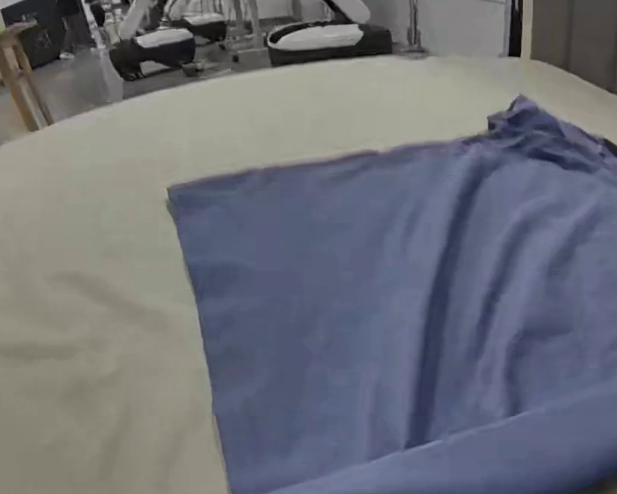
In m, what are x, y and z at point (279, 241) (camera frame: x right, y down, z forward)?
(-0.026, -0.005, 0.381)

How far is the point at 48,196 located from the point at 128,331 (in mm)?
356

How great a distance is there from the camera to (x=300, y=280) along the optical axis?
0.334m

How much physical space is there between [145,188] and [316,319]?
31.3 centimetres

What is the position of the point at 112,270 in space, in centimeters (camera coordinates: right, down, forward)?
(-17.6, 1.6, 36.4)

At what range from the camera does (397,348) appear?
272 millimetres

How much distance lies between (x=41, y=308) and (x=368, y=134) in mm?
459

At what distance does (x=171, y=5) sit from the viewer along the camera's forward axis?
4.261 m

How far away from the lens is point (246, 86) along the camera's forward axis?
0.883m

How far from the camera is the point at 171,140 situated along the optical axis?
0.637 m

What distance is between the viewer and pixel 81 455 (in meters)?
0.210

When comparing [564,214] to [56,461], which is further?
[564,214]

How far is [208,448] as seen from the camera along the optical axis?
217 mm

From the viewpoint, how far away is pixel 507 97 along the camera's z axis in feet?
2.617

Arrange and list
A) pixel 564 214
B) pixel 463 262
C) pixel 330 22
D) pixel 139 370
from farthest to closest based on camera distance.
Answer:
pixel 330 22, pixel 564 214, pixel 463 262, pixel 139 370

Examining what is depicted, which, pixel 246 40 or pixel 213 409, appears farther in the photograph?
pixel 246 40

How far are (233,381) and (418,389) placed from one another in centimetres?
11.4

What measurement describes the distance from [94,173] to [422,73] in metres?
0.722

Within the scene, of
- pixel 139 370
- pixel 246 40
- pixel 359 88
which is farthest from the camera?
pixel 246 40

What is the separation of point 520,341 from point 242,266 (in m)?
0.222

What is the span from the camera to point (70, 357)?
0.278 metres

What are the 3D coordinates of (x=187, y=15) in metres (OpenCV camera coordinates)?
(-1.191, -2.677, 4.372)

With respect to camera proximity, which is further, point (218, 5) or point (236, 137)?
point (218, 5)
